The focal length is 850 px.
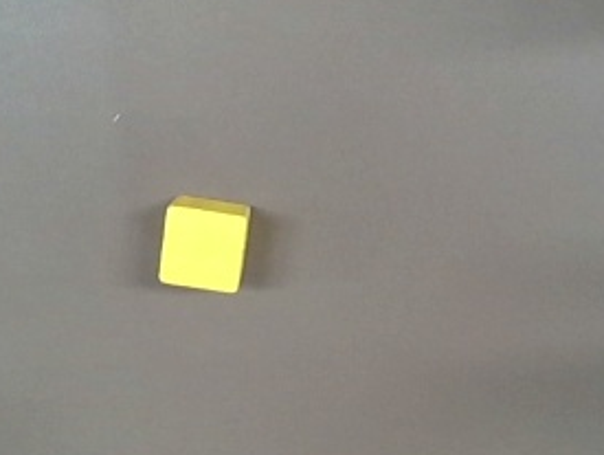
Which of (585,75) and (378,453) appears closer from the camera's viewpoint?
(585,75)

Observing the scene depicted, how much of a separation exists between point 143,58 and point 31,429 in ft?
0.890

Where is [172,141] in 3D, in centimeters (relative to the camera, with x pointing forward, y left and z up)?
(56.2, 8.5, 5.6)

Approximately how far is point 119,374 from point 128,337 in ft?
0.092

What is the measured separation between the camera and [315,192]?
1.864ft

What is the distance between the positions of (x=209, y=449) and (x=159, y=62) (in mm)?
269

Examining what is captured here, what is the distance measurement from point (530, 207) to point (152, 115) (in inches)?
10.16

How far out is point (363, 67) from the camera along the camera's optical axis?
1.818ft

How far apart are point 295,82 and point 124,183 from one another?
5.18 inches

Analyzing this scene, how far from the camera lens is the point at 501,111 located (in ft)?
1.836

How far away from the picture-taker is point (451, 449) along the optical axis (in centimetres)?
60.0

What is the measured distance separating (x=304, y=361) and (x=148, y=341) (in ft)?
0.356

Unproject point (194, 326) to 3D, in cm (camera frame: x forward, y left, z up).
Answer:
(58.4, 7.4, -6.8)

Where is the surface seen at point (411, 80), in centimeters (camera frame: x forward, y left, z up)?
(55.6, -7.1, 9.5)

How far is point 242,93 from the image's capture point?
21.92 inches

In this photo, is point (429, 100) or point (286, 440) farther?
point (286, 440)

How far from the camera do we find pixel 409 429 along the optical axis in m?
0.597

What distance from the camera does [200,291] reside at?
579 mm

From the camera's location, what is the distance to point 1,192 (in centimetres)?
56.6

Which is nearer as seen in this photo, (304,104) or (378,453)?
(304,104)

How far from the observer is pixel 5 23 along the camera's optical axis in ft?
1.797
